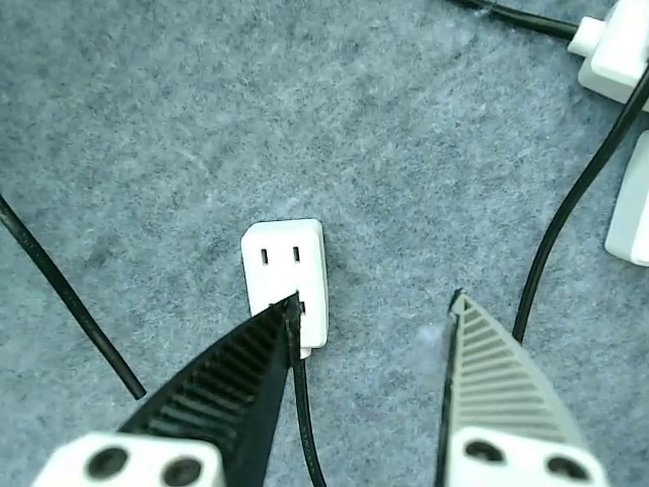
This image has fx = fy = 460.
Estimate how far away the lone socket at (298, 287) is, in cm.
17.8
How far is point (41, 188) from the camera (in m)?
0.18
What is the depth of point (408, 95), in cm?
17.2
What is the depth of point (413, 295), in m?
0.19
